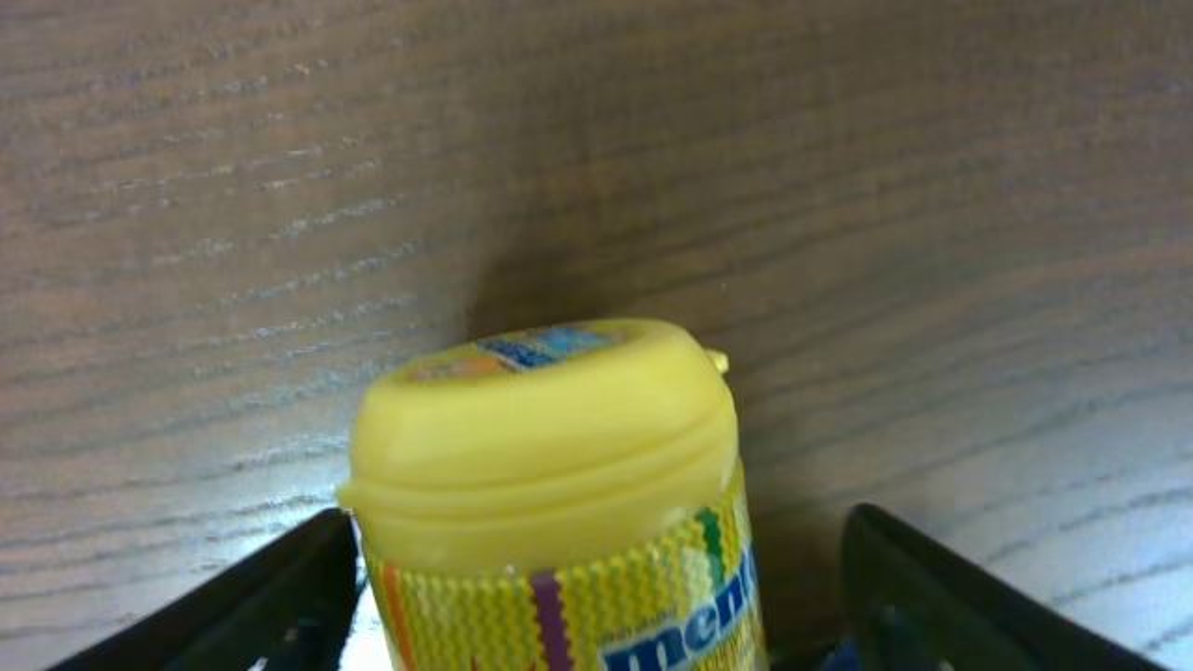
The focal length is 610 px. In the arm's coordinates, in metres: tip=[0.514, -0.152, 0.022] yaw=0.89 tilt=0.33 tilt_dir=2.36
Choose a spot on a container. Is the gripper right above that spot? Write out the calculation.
Container: at (545, 500)
Going straight down, the gripper lands at: (589, 554)
Gap right in the image ≈ -0.006 m
Gap up in the image ≈ 0.018 m
Image right, in the arm's axes = (cos(yaw), sin(yaw)) = (cos(0.89), sin(0.89)) = (0.629, 0.777)
Image up, in the arm's axes = (-sin(yaw), cos(yaw)) = (-0.777, 0.629)
Move = gap right · image right + gap up · image up = -0.006 · (0.629, 0.777) + 0.018 · (-0.777, 0.629) = (-0.018, 0.007) m
Goal = tip + move = (0.514, -0.152) + (-0.018, 0.007) = (0.496, -0.145) m
Length of the move = √((-0.018)² + 0.007²) = 0.019 m
Lined up (within 0.02 m)? 0.019 < 0.02, so yes
